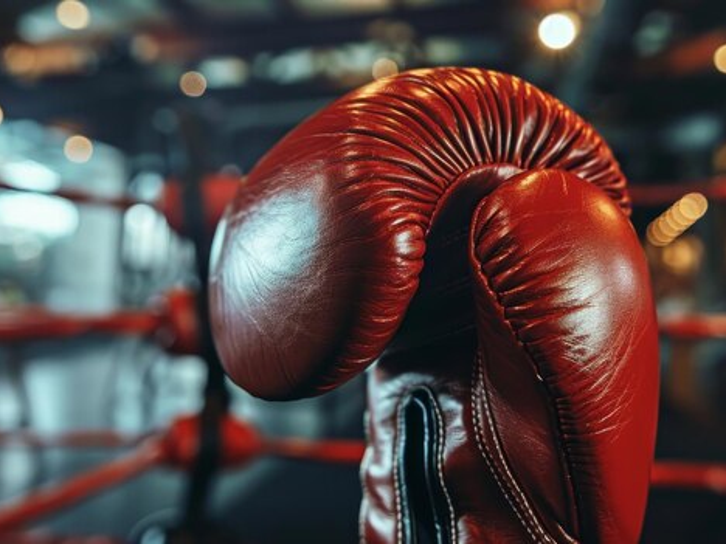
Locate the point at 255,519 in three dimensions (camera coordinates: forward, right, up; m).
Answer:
(2.01, -0.35, -0.80)

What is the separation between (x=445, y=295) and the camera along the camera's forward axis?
46 cm

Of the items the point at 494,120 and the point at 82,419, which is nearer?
the point at 494,120

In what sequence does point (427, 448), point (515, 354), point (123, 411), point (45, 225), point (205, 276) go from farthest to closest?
point (45, 225)
point (123, 411)
point (205, 276)
point (427, 448)
point (515, 354)

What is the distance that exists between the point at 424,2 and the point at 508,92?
4.44 meters

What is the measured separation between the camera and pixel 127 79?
5.62m

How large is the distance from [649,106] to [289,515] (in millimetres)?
5711

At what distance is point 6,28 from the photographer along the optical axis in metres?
4.51

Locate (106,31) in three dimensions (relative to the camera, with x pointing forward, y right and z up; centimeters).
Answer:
(523, -212, 199)

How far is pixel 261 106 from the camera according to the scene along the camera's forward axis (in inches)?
263

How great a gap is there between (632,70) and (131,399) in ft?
16.0

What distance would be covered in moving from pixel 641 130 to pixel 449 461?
7.28 meters

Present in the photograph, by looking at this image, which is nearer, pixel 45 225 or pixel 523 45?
pixel 523 45

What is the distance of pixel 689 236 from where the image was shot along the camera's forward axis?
1267cm

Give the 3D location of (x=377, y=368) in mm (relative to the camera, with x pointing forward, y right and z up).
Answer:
(508, 12, -79)

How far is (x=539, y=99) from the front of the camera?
404 mm

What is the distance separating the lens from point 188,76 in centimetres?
543

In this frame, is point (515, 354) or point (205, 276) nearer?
point (515, 354)

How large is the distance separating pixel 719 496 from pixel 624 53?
3.90m

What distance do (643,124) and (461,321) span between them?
7.08 meters

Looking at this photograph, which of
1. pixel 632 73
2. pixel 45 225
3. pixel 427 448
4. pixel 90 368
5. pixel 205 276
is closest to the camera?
pixel 427 448

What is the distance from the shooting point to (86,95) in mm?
5746

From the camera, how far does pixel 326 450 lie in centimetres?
145
